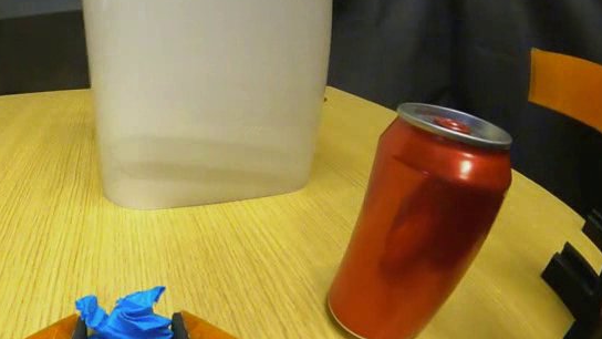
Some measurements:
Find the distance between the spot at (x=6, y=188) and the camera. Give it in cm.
approx. 21.2 centimetres
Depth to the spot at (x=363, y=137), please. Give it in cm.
approx. 47.5 centimetres
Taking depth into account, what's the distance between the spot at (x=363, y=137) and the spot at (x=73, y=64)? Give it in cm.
approx. 50.6 centimetres
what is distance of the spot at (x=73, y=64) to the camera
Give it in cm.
approx. 50.9 centimetres
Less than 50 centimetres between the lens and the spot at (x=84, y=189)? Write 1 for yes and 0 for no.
1
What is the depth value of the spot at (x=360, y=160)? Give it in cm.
approx. 40.1 centimetres
